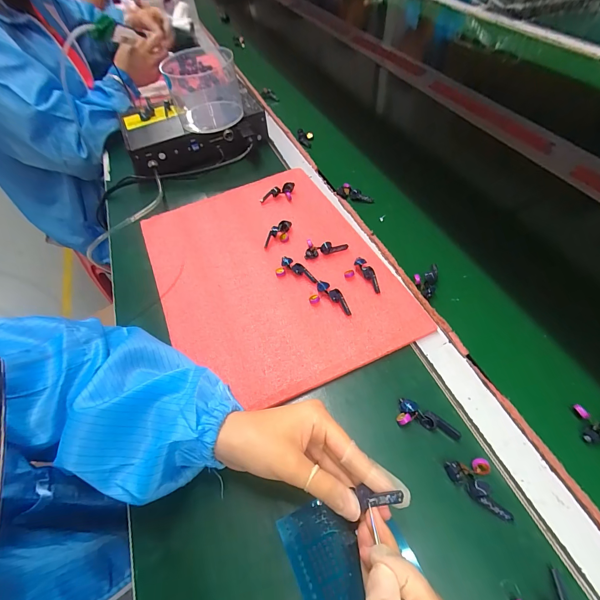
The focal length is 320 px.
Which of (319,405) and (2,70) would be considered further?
(2,70)

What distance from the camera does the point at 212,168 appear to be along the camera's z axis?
539 mm

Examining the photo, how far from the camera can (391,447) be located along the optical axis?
28.4 centimetres

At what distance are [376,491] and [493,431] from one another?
138mm

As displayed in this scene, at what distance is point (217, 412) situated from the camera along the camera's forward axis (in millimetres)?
241

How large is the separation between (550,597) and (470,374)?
0.163 m

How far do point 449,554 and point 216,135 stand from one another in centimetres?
60.4

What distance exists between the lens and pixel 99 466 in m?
0.229

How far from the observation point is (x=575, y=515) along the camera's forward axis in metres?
0.244

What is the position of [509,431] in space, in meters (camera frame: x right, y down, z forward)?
(0.183, 0.115, 0.283)

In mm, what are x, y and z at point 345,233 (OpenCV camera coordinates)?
(60, -88, 429)

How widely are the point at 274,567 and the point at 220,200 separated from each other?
45.5cm

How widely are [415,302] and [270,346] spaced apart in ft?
0.552

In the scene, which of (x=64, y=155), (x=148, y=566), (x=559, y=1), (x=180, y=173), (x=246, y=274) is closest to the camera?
(x=148, y=566)

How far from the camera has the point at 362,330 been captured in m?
0.343

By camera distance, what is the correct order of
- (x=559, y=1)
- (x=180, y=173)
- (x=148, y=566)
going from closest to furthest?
1. (x=148, y=566)
2. (x=180, y=173)
3. (x=559, y=1)

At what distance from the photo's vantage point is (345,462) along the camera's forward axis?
8.90 inches

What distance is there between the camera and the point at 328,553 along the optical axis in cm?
24.1

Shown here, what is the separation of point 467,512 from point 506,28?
4.002ft

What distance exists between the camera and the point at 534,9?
0.873 metres

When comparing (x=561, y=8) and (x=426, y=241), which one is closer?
(x=426, y=241)

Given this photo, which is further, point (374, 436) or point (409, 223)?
point (409, 223)

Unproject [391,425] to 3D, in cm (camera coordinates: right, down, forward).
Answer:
(8.3, 11.4, 29.2)
